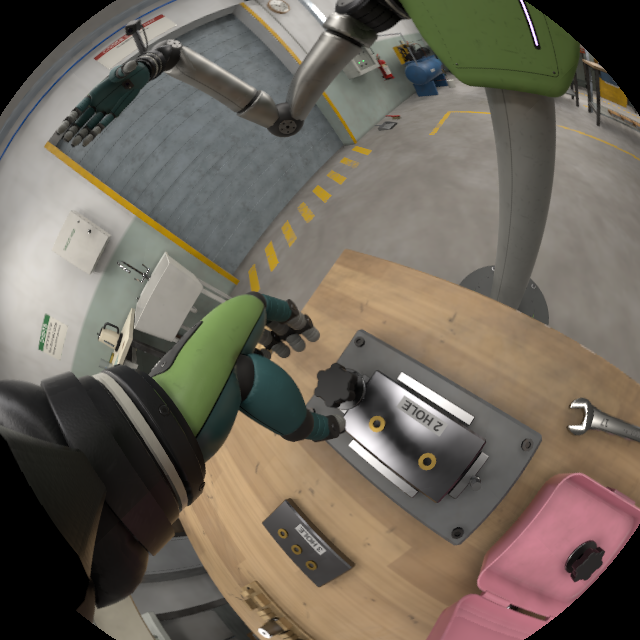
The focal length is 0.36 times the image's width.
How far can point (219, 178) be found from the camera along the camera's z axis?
1886mm

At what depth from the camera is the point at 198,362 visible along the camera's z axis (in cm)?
7.7

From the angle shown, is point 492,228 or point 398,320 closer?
point 398,320

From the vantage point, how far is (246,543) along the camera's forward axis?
0.233 meters

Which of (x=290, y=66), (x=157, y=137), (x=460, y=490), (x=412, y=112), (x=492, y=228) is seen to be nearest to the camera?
(x=460, y=490)

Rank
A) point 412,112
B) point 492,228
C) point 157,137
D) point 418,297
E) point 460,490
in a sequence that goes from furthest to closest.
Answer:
point 412,112, point 157,137, point 492,228, point 418,297, point 460,490

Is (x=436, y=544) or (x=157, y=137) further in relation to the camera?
(x=157, y=137)

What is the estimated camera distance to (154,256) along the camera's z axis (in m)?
1.646

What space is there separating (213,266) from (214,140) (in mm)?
1359

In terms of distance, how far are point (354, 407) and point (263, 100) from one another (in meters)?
0.576

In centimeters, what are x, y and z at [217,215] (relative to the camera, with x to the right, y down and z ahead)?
(-107.9, -110.0, 207.1)

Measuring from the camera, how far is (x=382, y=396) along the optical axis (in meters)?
0.205

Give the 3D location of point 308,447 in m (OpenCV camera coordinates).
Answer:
(-0.015, 0.166, 0.266)

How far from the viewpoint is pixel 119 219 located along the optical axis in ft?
4.201

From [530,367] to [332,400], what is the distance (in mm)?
213

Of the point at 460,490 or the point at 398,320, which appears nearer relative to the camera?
the point at 460,490

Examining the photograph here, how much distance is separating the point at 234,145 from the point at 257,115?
216.4 centimetres

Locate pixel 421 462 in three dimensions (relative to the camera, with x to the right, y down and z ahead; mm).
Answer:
(87, 122, 156)

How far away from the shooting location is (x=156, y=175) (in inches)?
57.53

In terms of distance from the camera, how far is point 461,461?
0.140 m

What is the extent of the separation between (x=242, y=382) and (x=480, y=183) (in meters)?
1.994

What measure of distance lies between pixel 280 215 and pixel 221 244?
78.5 cm

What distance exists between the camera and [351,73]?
1.740 meters
